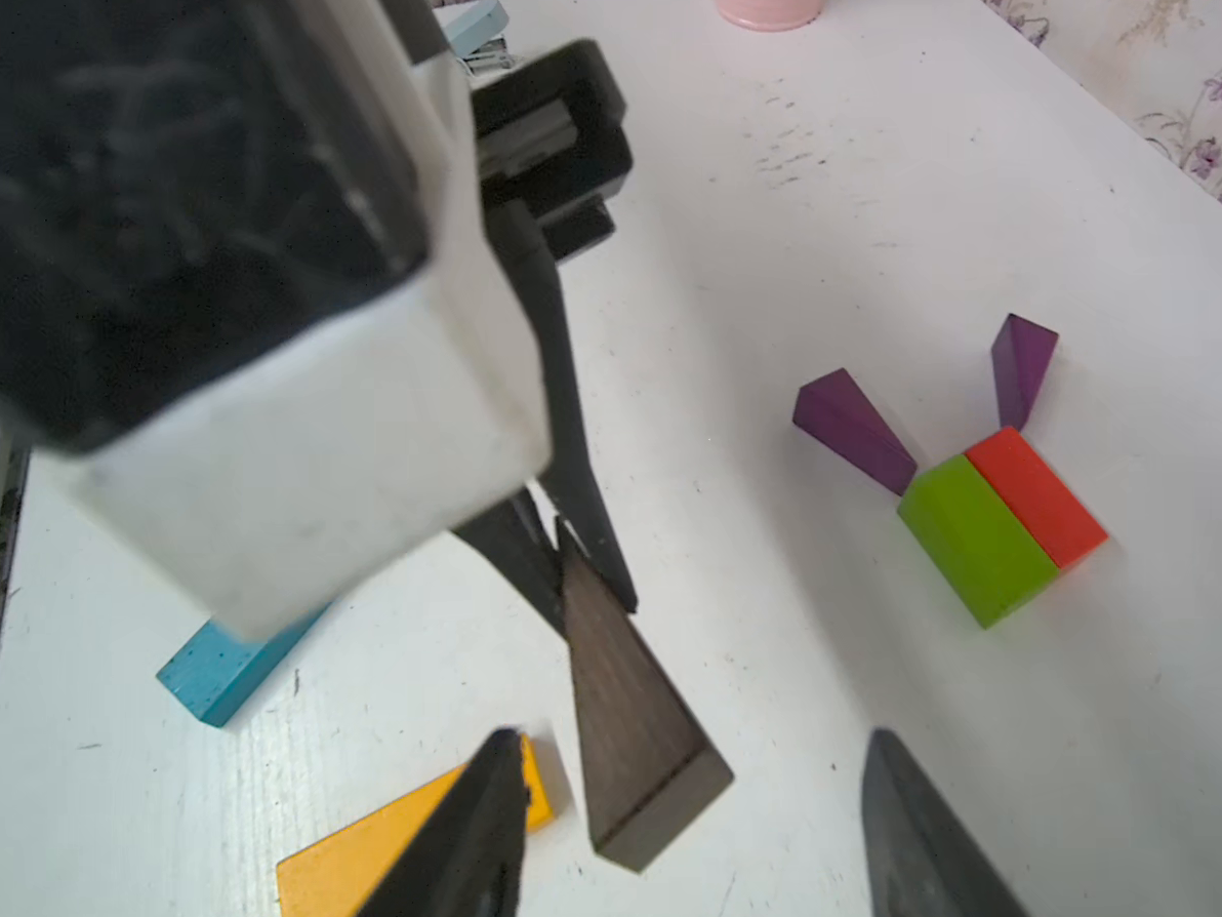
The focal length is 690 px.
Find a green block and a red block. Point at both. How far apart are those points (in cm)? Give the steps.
Green block: pixel (993, 562), depth: about 28.5 cm
Red block: pixel (1049, 511), depth: about 29.8 cm
Offset in the image plane: about 3.4 cm
Depth offset = 29.8 - 28.5 = 1.3 cm
Total distance = sqrt(offset in the image plane^2 + depth offset^2) = sqrt(3.4^2 + 1.3^2) = 3.6 cm
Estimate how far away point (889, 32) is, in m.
0.569
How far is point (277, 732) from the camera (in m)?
0.273
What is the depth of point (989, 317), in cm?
39.9
